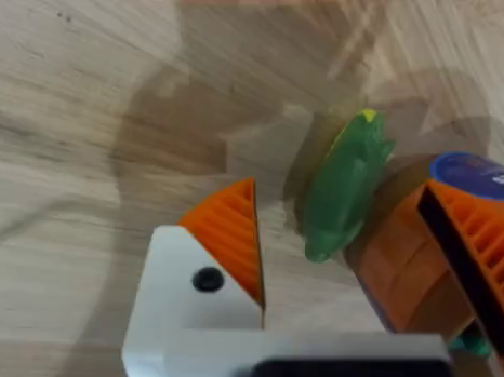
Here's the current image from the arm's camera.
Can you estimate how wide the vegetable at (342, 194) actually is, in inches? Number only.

1.4

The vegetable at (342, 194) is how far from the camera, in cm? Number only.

21.5

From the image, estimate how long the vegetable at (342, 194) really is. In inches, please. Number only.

3.7

